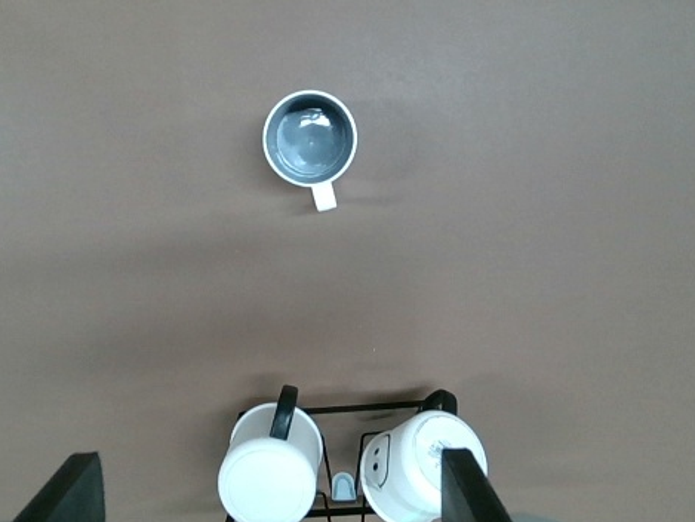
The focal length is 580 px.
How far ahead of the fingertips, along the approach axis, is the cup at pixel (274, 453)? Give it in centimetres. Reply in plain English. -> Depth-wise, along the approach, the cup at pixel (274, 453) lies in front of the fingers by 31.7 centimetres.
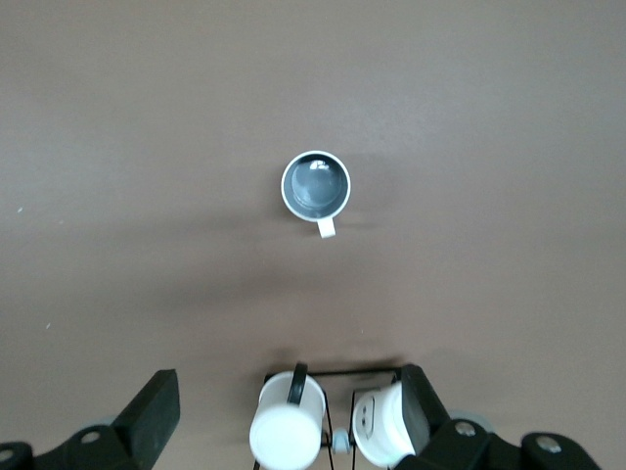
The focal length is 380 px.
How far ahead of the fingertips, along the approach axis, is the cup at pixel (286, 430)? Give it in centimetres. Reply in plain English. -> Depth-wise, along the approach, the cup at pixel (286, 430) lies in front of the fingers by 26.2 centimetres.
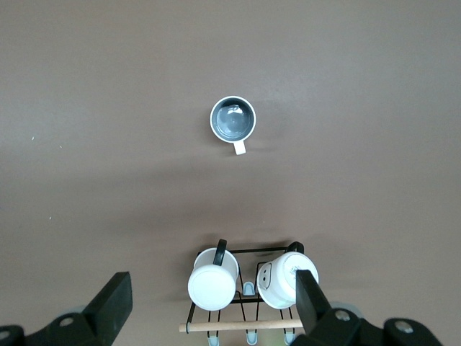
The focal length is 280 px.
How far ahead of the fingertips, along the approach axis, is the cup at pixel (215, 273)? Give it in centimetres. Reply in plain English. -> Depth-wise, along the approach, the cup at pixel (215, 273) lies in front of the fingers by 31.7 centimetres.
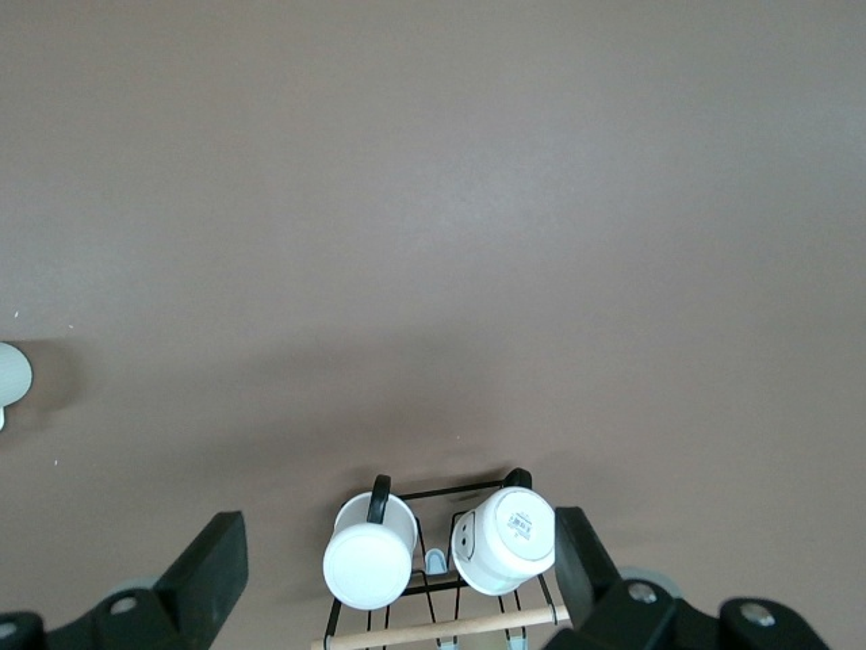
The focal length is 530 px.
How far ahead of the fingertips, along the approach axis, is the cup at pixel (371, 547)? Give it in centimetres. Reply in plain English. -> Depth-wise, along the approach, the cup at pixel (371, 547) lies in front of the fingers by 32.3 centimetres.
